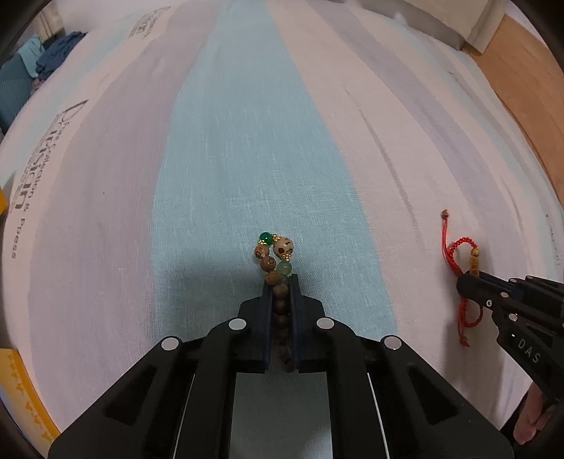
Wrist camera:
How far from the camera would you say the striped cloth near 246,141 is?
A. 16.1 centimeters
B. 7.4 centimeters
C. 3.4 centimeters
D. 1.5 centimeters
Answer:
A
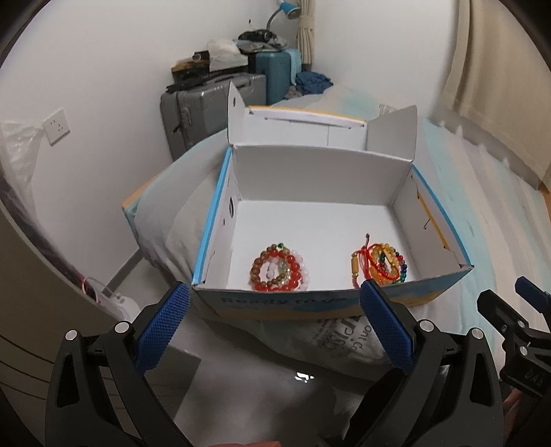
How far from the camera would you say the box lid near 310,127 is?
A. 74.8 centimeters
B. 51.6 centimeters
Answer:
B
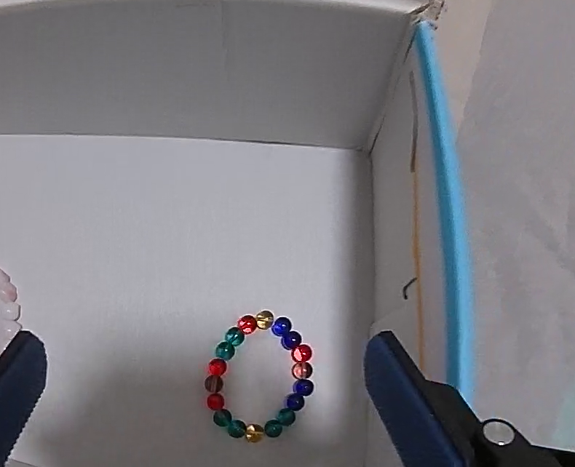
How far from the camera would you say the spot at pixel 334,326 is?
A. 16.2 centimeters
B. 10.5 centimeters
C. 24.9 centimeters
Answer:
C
